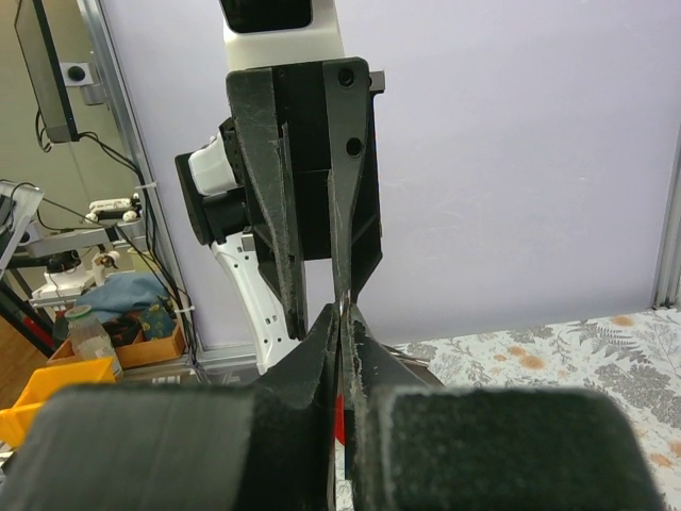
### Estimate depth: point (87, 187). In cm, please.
224.1 centimetres, roughly.

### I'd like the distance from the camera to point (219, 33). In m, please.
I'd estimate 0.680 metres.

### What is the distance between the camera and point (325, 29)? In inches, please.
Maybe 7.8 inches.

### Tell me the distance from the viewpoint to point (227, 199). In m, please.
I'd estimate 0.553 metres.

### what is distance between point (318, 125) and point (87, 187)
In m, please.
My estimate is 2.483 metres.

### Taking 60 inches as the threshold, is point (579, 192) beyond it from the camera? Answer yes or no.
no

